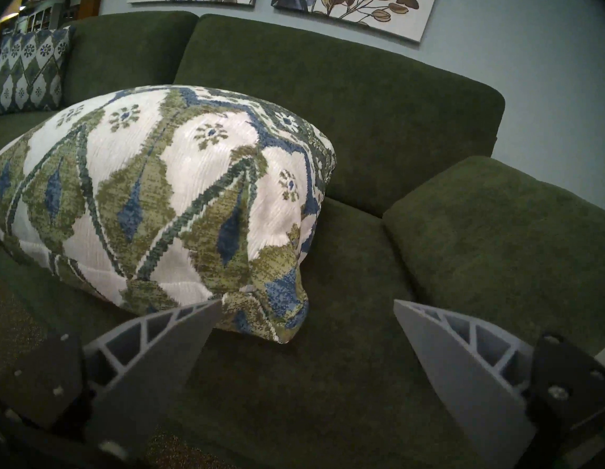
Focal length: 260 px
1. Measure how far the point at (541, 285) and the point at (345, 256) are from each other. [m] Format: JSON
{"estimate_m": 0.299}
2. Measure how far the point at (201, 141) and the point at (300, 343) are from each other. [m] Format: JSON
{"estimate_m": 0.244}
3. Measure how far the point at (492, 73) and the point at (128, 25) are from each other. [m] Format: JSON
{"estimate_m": 1.374}
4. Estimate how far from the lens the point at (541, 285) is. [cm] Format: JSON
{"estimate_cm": 21.4}
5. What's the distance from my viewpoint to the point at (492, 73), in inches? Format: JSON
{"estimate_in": 31.4}
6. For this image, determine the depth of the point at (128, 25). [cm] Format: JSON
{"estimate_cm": 75.8}
